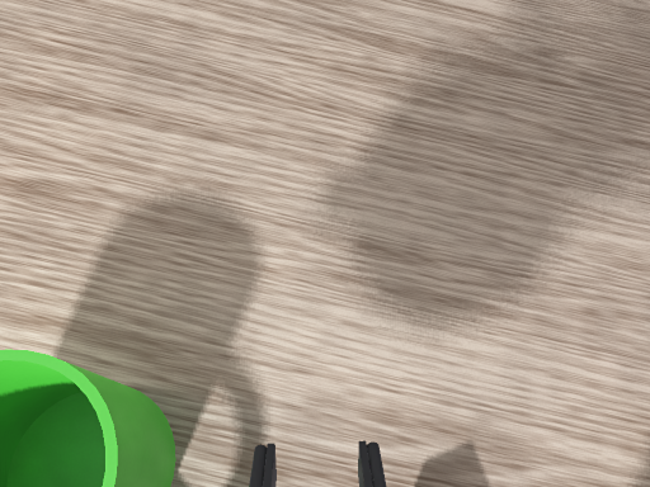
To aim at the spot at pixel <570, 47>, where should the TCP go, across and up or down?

Jog 17.3 cm right and 10.7 cm up.

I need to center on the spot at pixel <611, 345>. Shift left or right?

Should be right.

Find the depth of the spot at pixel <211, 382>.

I'd estimate 21.2 cm.

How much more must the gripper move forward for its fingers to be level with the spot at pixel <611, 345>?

11.1 cm forward.

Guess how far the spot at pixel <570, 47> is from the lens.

Estimated at 31.7 cm.

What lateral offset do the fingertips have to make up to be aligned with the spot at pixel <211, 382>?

Probably 4.7 cm left.

